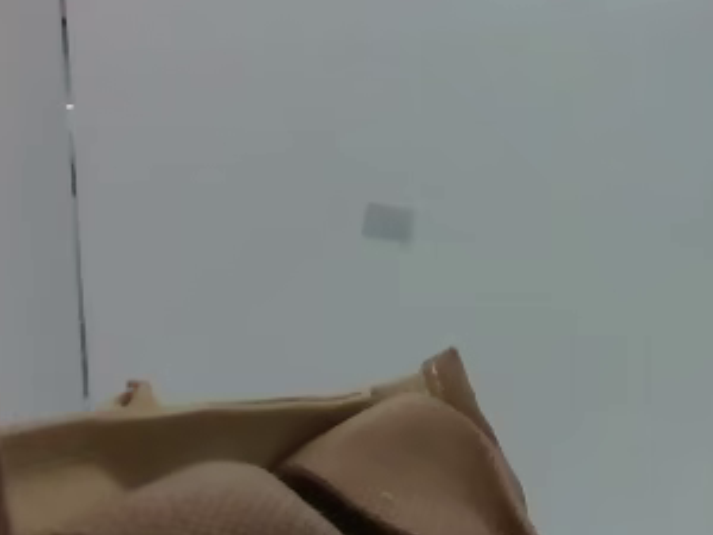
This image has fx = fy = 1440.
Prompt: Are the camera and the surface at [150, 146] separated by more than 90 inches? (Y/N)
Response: N

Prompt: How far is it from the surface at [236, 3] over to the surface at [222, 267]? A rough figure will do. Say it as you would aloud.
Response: Seven inches

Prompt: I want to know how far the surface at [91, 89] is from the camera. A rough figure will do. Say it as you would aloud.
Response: Thirty-seven inches

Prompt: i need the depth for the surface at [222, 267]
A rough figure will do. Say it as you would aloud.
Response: Thirty-six inches

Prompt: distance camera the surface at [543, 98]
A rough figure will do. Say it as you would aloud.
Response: Thirty-four inches

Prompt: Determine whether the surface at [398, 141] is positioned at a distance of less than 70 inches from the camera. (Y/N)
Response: Y

